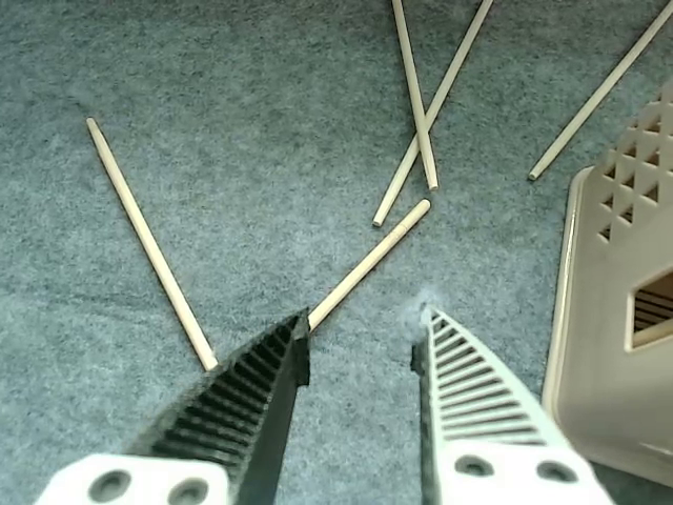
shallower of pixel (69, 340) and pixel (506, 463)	Pixel (506, 463).
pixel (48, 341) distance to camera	0.203 m.
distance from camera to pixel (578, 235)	0.224 m.
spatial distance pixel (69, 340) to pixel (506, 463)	0.191 m.
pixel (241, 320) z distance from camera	0.209 m.
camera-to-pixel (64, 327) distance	0.205 m.
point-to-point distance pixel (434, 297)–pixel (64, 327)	0.162 m.
